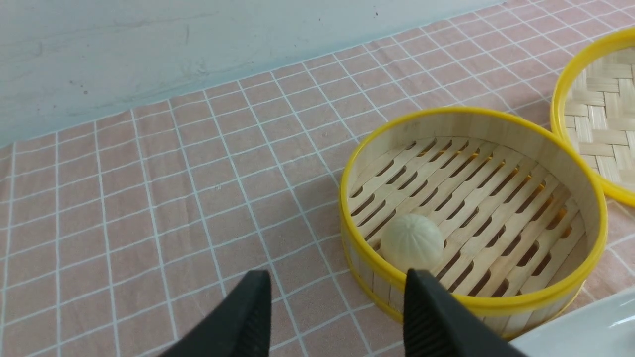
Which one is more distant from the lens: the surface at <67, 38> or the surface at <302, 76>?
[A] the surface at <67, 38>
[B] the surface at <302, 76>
B
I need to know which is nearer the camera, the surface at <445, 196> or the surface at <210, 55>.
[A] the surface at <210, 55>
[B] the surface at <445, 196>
B
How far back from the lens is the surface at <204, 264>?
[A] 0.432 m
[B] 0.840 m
A
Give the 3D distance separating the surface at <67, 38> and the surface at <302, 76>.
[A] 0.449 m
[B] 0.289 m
B
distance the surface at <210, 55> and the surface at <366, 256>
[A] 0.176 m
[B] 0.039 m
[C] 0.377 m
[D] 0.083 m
C
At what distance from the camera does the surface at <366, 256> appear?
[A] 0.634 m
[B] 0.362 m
B
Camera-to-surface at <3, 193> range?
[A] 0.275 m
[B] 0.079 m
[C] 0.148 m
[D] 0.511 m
D
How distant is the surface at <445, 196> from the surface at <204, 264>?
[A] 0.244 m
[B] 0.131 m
A
